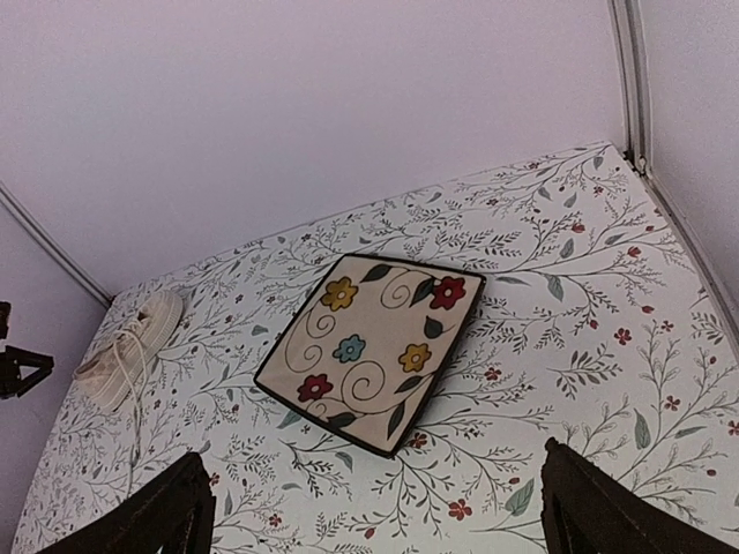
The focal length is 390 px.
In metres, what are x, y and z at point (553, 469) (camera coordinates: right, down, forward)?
(0.048, 0.051, 0.088)

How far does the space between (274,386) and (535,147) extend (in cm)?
47.1

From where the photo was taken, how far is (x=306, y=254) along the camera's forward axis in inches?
23.60

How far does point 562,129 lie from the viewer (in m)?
0.485

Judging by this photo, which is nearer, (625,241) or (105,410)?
(625,241)

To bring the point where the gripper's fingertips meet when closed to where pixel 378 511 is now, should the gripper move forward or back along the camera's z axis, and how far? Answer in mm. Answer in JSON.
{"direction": "forward", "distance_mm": 203}

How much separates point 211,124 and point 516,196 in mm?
454

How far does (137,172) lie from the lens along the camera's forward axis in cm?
60.8

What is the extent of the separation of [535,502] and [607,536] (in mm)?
237

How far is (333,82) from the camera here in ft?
1.575

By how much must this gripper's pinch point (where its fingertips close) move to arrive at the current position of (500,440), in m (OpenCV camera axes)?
(0.107, 0.086, 0.204)

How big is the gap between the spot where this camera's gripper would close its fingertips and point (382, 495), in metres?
0.254

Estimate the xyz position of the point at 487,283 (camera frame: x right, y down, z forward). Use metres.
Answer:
(0.127, 0.009, 0.415)

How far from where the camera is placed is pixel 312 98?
1.641 ft

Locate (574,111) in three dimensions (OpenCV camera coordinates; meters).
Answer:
(0.281, -0.226, 0.462)

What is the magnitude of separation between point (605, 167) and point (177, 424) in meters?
0.675

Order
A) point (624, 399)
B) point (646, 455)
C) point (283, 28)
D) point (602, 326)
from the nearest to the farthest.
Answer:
point (646, 455)
point (624, 399)
point (602, 326)
point (283, 28)

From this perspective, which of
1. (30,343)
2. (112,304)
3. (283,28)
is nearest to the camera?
(283,28)

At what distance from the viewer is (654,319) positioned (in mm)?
297

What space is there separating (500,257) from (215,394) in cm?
39.7

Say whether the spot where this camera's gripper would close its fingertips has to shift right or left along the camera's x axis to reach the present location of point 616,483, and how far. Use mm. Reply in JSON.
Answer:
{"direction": "right", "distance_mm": 52}

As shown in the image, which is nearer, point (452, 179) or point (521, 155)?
point (521, 155)

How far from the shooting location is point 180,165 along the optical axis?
0.596 metres

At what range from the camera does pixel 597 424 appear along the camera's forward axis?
0.875ft

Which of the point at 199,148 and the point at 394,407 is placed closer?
the point at 394,407

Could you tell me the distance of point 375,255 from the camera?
1.729 feet

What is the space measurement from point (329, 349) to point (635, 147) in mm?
498
